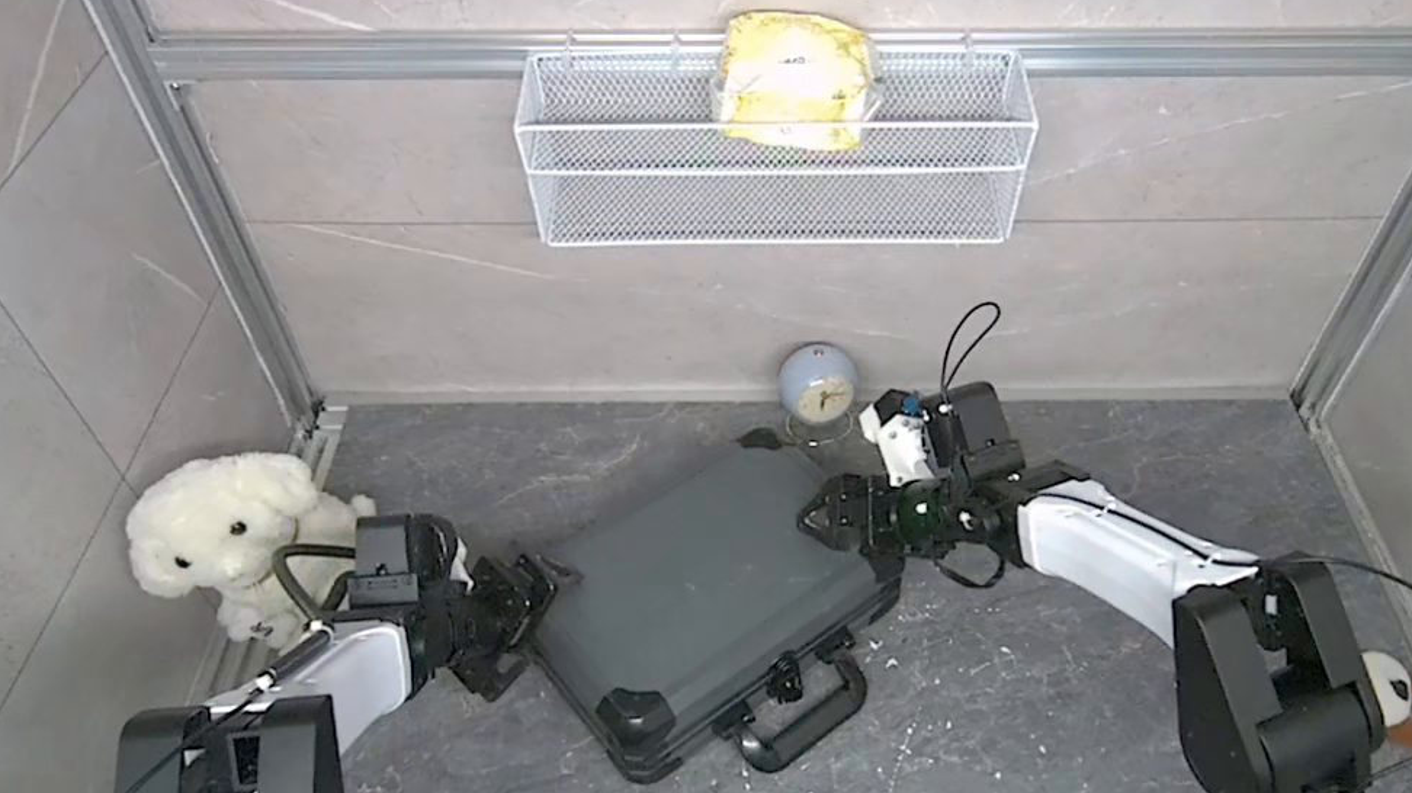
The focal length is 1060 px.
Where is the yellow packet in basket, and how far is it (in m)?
(792, 82), 0.877 m
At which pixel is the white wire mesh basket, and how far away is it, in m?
(602, 156), 0.906 m
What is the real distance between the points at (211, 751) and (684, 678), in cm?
41.9
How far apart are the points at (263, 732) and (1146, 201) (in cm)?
93.7
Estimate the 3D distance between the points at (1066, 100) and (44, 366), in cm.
90.6
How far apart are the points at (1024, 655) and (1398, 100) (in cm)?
62.8
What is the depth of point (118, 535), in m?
0.895
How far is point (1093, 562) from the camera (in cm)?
69.5
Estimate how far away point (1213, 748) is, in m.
0.592
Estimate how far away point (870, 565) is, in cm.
96.5
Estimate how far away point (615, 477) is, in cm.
116.3
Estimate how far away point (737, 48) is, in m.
0.880
